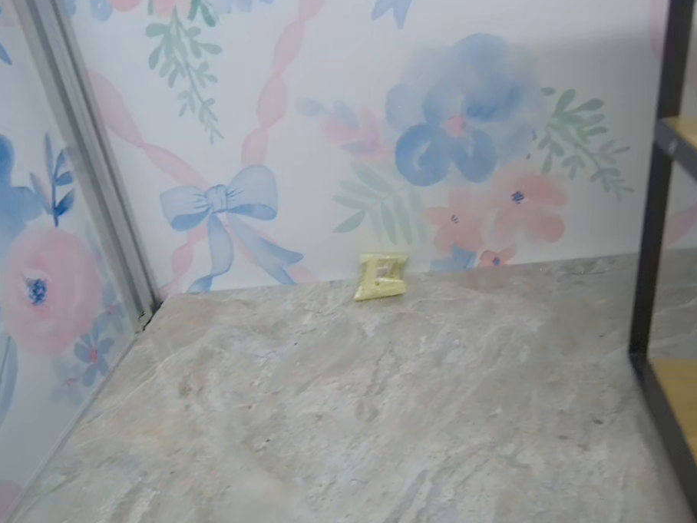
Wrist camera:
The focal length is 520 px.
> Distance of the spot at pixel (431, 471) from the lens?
Around 34.4 cm
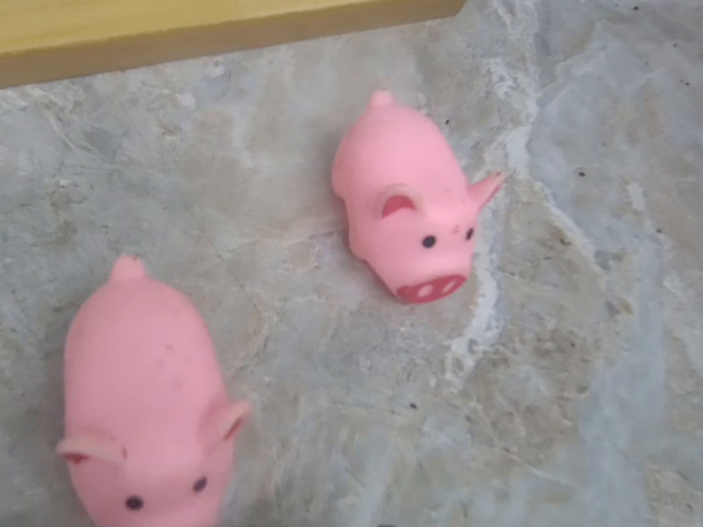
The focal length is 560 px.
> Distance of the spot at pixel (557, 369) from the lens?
Around 15.8 cm
